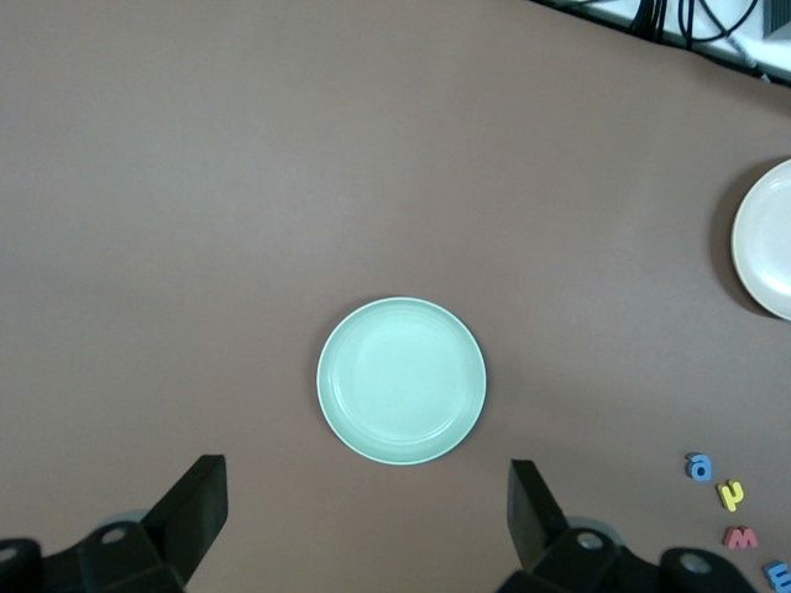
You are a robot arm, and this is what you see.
Question: Quick one: lateral offset from the jaws to the green plate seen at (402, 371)? Roughly is fine.
Answer: right: 13 millimetres

Question: Checking: how far is the green plate from my camera right now? Roughly is fine.
Answer: around 587 millimetres

